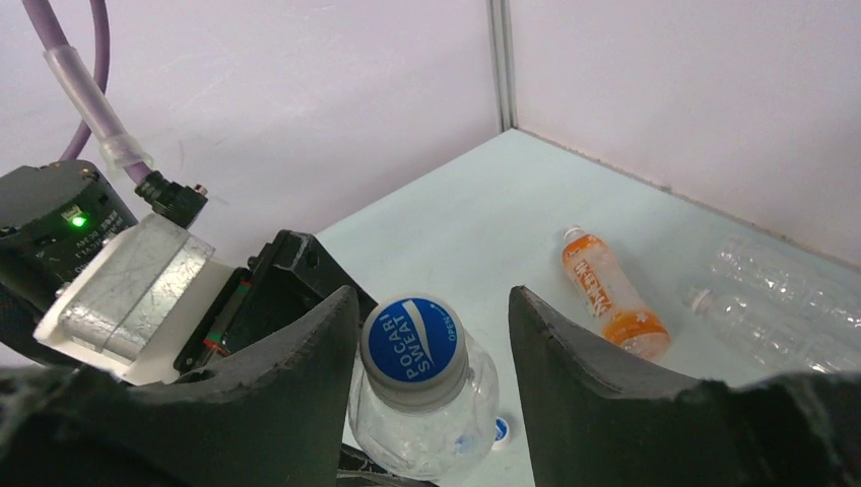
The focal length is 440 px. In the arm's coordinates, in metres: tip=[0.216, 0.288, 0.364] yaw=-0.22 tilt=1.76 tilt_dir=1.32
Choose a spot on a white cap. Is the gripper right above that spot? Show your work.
White cap: pixel (413, 344)
Going straight down, the gripper lands: below the picture
Gap right in the picture ≈ -0.001 m
Gap up in the picture ≈ -0.030 m (measured parallel to the ground, though from here the point appears above the landing spot)
Picture right, in the arm's axes = (cos(yaw), sin(yaw)) = (cos(-0.22), sin(-0.22)) = (0.976, -0.218)
Picture up, in the arm's axes = (-sin(yaw), cos(yaw)) = (0.218, 0.976)
Move = gap right * picture right + gap up * picture up = -0.001 * (0.976, -0.218) + (-0.030) * (0.218, 0.976) = (-0.008, -0.029) m
New position = tip + move = (0.216, 0.288) + (-0.008, -0.029) = (0.208, 0.259) m
Length of the move = sqrt((-0.008)^2 + (-0.029)^2) = 0.030 m
Lined up (within 0.02 m)? 0.030 >= 0.02, so no
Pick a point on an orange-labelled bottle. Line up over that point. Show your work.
Orange-labelled bottle: pixel (628, 322)
Going straight down, the gripper lands: below the picture
Gap right in the picture ≈ 0.156 m
Gap up in the picture ≈ 0.202 m
Picture right, in the arm's axes = (cos(yaw), sin(yaw)) = (cos(-0.22), sin(-0.22)) = (0.976, -0.218)
Picture up, in the arm's axes = (-sin(yaw), cos(yaw)) = (0.218, 0.976)
Move = gap right * picture right + gap up * picture up = 0.156 * (0.976, -0.218) + 0.202 * (0.218, 0.976) = (0.196, 0.163) m
New position = tip + move = (0.216, 0.288) + (0.196, 0.163) = (0.412, 0.451) m
Length of the move = sqrt(0.196^2 + 0.163^2) = 0.255 m
Lined up already (within 0.02 m)? 0.255 >= 0.02, so no
